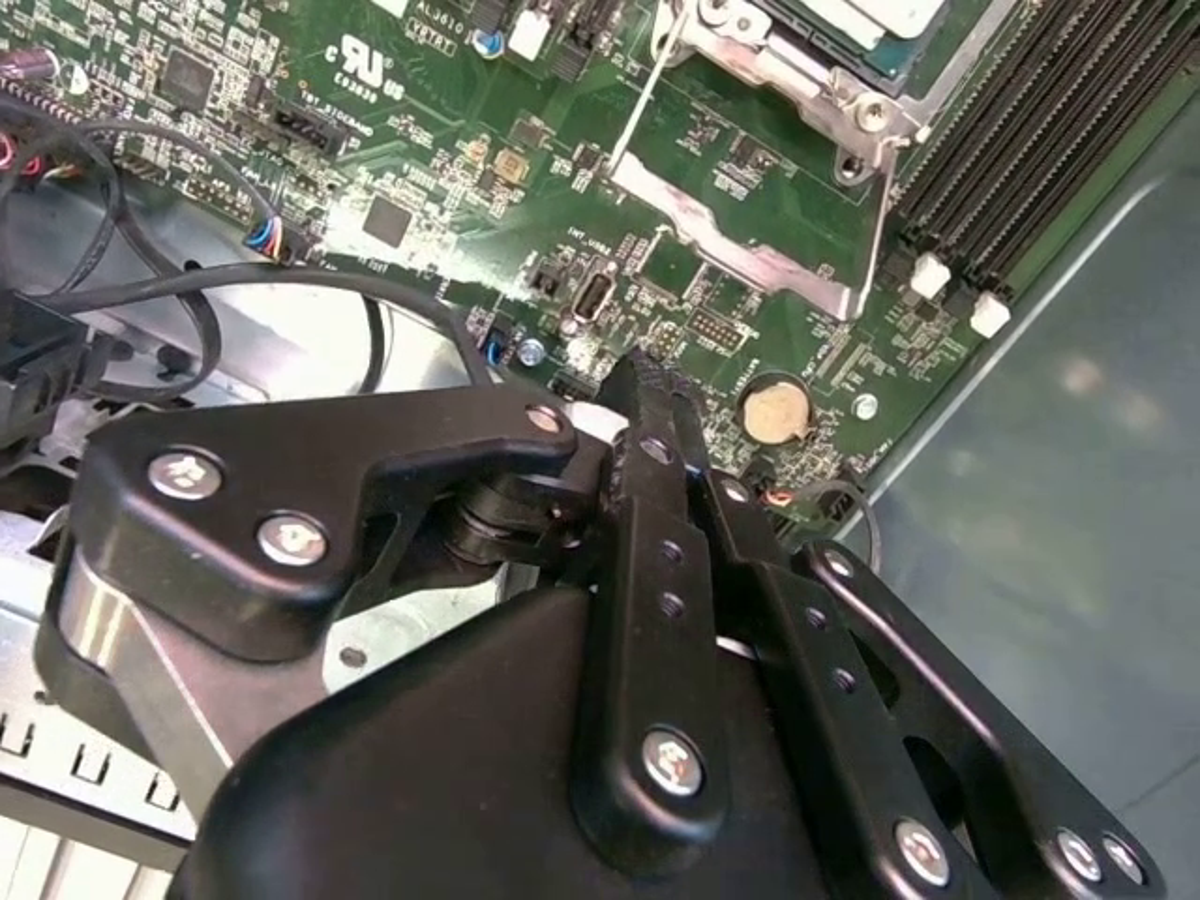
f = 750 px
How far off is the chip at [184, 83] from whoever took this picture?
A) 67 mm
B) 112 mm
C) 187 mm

C) 187 mm

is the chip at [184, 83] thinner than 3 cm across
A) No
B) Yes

B) Yes

